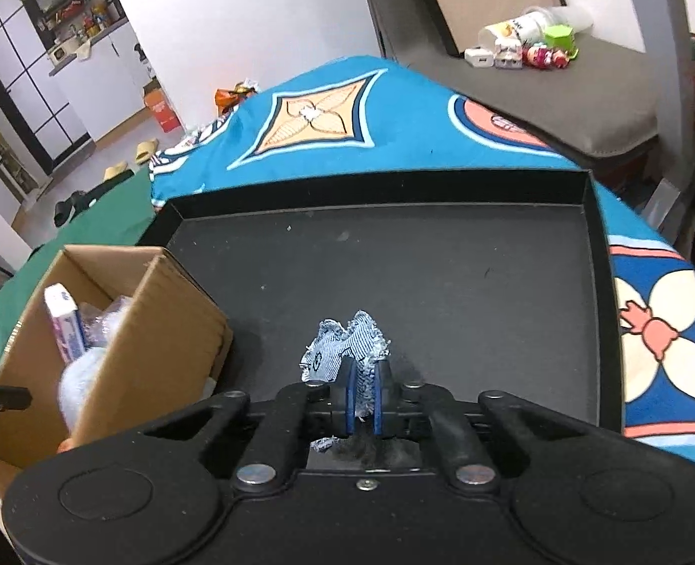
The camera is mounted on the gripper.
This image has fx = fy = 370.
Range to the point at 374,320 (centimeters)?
23.6 cm
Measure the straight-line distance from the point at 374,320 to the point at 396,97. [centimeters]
29.3 cm
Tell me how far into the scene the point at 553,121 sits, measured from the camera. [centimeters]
33.9 cm
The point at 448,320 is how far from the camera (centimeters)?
21.9 cm
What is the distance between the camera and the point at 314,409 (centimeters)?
9.4 cm
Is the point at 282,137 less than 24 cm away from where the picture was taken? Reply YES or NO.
NO
